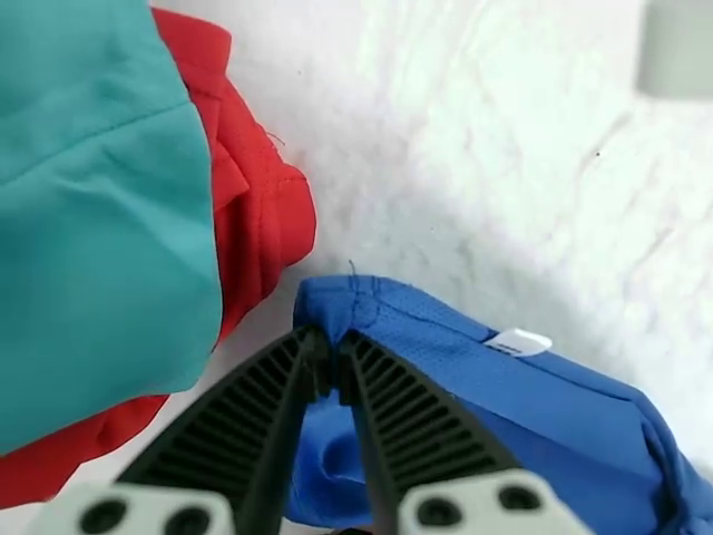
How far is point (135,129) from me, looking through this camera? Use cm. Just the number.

12.2

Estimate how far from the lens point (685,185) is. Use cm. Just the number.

18.9

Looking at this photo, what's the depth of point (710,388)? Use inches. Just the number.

9.2

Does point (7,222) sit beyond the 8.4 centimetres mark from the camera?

Yes.

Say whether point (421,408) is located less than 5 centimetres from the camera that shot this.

No.

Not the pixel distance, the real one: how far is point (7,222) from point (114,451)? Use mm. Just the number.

173

